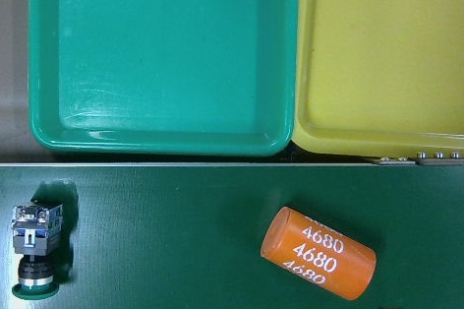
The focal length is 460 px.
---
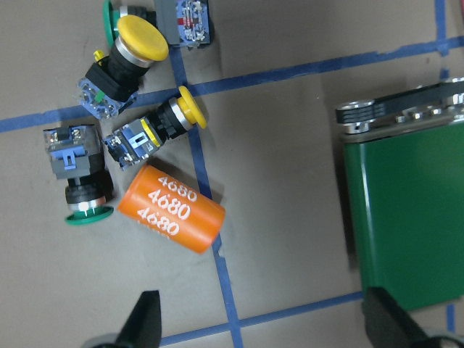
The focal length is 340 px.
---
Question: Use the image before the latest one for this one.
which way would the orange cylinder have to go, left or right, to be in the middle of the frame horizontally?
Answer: Left

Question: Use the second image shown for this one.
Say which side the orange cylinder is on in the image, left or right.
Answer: Left

